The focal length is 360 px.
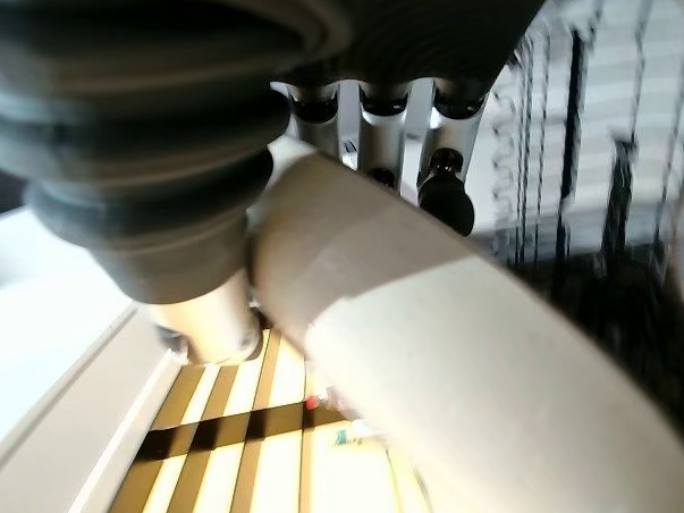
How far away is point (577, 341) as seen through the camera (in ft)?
0.23

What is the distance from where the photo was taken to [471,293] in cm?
7.2

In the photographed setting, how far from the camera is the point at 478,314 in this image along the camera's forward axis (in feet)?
0.24

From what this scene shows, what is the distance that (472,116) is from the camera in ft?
0.41

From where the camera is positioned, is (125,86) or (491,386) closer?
(125,86)

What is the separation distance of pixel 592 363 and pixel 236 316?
74 mm

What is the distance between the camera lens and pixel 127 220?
0.05m

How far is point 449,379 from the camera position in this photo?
0.07 m

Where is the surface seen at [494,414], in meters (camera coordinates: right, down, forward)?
(0.030, 0.031, 0.071)

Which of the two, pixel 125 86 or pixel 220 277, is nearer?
pixel 125 86

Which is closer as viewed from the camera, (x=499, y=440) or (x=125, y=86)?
(x=125, y=86)

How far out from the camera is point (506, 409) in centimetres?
7.1

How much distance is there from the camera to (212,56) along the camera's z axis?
49mm

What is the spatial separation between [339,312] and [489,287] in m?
0.03

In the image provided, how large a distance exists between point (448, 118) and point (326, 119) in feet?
0.14

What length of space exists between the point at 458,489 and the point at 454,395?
0.054 ft

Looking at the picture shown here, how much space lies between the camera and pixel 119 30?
41 millimetres

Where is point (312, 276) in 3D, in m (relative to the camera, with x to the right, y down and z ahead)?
(-0.006, 0.004, 0.076)

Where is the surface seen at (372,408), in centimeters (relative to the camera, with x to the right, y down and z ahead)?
(0.6, 3.2, 7.3)

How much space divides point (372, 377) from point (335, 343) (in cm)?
1.1
